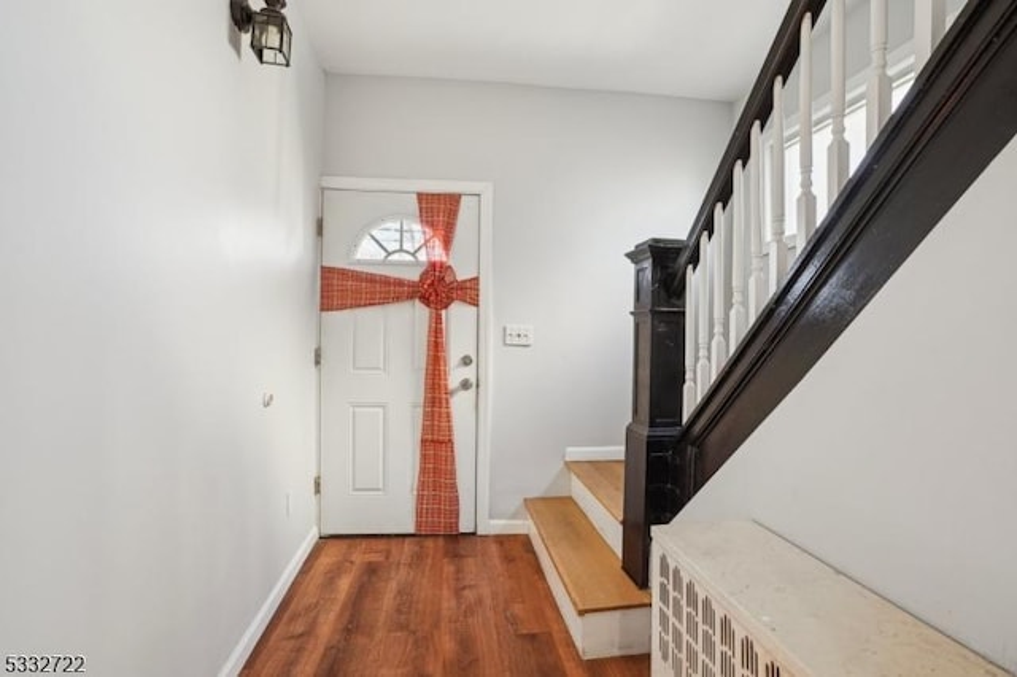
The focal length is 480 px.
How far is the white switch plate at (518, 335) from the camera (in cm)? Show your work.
Edge pixels: (502, 335), (534, 335)
True span ≈ 18.4 cm
Span in pixels = 534 − 502 = 32 px
Depth = focal length × true span / span in pixels = 480 × 18.4 / 32 = 276.0 cm
